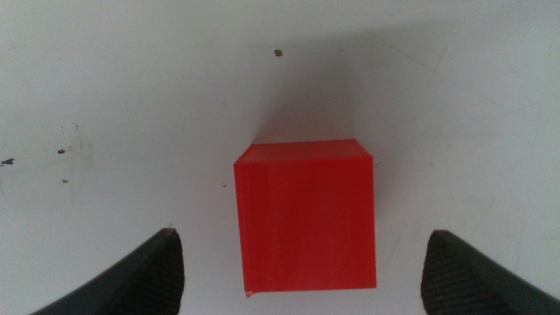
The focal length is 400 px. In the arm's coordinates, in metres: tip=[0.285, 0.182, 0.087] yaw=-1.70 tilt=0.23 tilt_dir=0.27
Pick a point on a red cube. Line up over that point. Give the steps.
Red cube: at (304, 180)
Spot straight below the gripper: (304, 236)
Error right in the image ≈ -0.001 m
Error up in the image ≈ 0.020 m
Image right, in the arm's axes = (cos(yaw), sin(yaw)) = (cos(-1.70), sin(-1.70)) = (-0.129, -0.992)
Image up, in the arm's axes = (-sin(yaw), cos(yaw)) = (0.992, -0.129)
Move = error right · image right + error up · image up = -0.001 · (-0.129, -0.992) + 0.020 · (0.992, -0.129) = (0.020, -0.002) m
Target = tip + move = (0.285, 0.182) + (0.020, -0.002) = (0.305, 0.180) m
Distance to move = √(0.020² + (-0.002)²) = 0.02010 m
Lined up to begin with (within 0.02 m)? 0.02010 ≥ 0.02, so no
